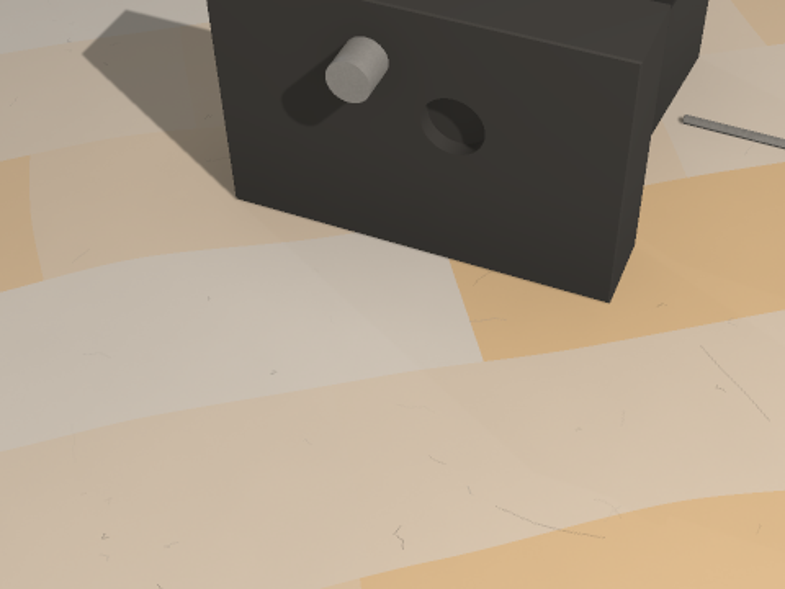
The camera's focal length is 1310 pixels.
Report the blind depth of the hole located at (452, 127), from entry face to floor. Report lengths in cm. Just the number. 0.5
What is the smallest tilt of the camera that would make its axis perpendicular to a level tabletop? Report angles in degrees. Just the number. 44
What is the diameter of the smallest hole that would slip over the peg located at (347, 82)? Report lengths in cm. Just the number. 1.3
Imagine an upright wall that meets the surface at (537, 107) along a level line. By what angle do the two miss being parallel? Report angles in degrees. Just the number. 0
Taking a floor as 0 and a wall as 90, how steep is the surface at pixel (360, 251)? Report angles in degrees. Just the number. 0
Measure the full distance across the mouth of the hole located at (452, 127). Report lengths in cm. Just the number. 1.8
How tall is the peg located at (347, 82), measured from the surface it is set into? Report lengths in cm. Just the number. 1.2
